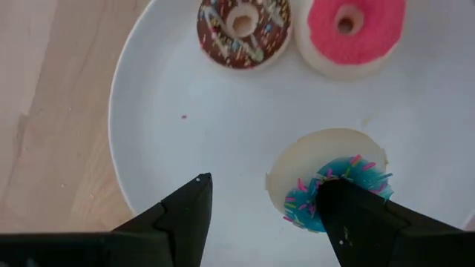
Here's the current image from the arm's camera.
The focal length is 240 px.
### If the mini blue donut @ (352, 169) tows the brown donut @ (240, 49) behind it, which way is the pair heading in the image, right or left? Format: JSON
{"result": "right"}

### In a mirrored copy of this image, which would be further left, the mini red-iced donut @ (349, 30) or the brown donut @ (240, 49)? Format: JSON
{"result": "the mini red-iced donut"}

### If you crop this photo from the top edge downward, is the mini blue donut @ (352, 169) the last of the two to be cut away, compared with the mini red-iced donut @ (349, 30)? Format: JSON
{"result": "yes"}

